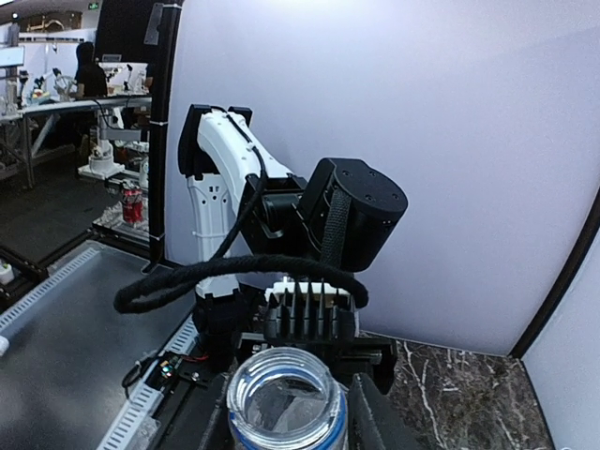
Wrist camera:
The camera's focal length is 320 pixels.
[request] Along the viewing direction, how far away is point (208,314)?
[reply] 489 mm.
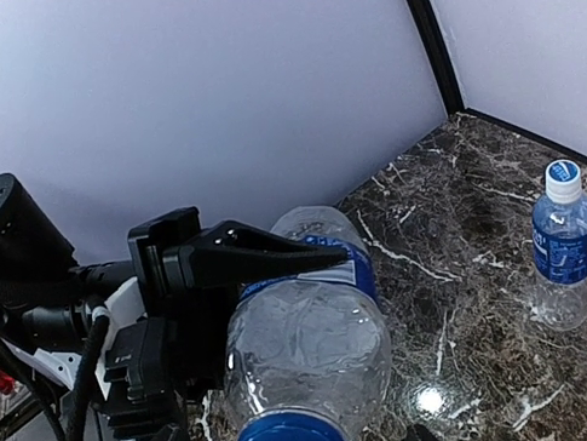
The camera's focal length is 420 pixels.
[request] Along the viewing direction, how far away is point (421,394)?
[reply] 420 mm.
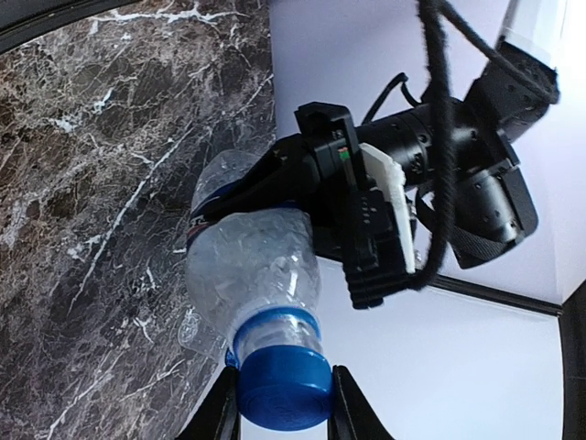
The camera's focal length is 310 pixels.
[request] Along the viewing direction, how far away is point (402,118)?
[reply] 194 mm.
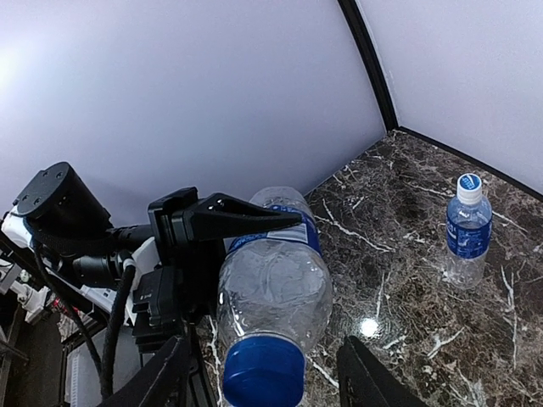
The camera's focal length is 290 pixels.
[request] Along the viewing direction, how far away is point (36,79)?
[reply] 418 mm.
